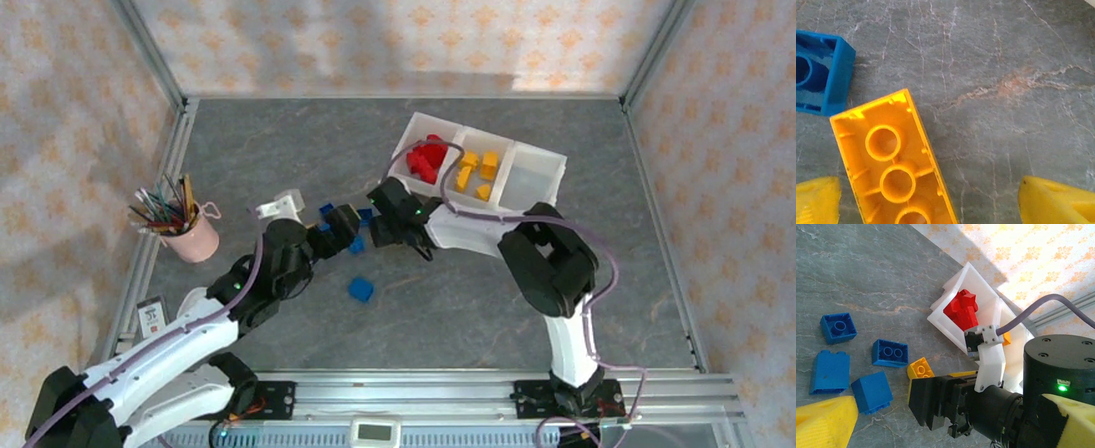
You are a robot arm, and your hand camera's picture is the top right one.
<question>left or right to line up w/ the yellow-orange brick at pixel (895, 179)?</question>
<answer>left</answer>
